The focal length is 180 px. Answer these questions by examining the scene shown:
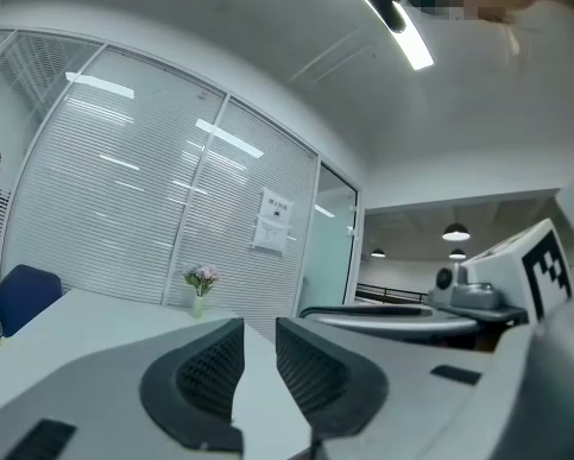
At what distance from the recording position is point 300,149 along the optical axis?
1705 millimetres

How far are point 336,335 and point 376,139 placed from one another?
10.591 ft

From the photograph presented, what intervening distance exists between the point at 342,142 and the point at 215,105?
169.0cm

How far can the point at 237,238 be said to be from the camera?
123.0cm

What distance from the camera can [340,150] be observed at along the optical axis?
216.1 centimetres

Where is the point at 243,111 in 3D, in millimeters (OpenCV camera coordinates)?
(-344, -1010, 1304)

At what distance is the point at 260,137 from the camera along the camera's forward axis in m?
1.41

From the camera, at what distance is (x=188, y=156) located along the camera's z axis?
101.4 cm

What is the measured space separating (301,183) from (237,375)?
168.0cm

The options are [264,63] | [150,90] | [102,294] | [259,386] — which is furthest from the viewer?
[264,63]

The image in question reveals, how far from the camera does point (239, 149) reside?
127.0 centimetres

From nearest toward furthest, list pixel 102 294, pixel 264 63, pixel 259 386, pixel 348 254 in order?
pixel 259 386, pixel 102 294, pixel 264 63, pixel 348 254

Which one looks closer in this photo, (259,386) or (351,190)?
(259,386)

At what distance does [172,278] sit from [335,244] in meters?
1.70

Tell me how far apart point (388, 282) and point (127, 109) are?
22.219ft

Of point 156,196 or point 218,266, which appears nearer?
point 156,196

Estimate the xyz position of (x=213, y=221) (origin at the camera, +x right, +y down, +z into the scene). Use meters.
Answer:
(-0.490, -0.056, 1.119)

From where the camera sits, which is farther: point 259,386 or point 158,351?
point 259,386

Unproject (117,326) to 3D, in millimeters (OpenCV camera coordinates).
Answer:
(-652, 391, 459)

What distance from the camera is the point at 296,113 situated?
5.562 feet

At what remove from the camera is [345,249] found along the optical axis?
2.19m

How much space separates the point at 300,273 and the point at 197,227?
972 millimetres

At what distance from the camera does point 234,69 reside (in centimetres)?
124.4
